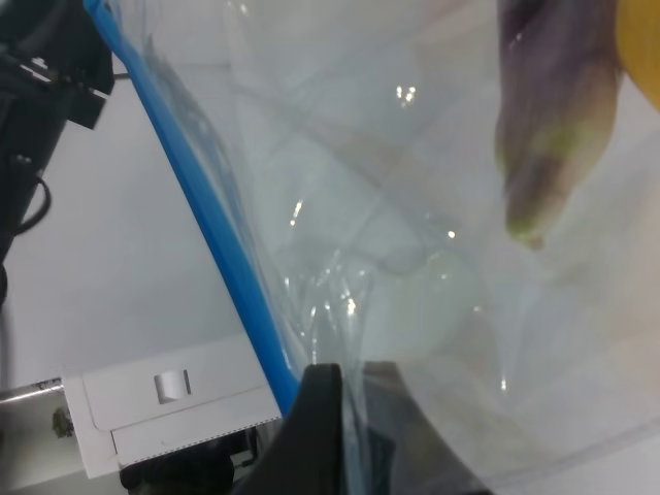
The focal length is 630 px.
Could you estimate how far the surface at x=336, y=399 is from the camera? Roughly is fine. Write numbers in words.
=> Ten centimetres.
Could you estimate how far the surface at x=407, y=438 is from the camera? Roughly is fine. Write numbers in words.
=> Nine centimetres.
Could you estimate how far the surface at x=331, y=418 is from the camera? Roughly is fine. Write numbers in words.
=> Nine centimetres.
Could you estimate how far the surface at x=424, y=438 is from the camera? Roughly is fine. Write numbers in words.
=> Nine centimetres.
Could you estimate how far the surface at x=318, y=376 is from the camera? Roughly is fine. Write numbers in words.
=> Eleven centimetres.
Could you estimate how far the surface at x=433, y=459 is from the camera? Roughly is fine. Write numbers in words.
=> Nine centimetres.
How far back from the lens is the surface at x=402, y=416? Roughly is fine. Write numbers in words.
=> Ten centimetres.
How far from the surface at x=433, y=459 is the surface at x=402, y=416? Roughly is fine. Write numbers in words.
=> One centimetre.
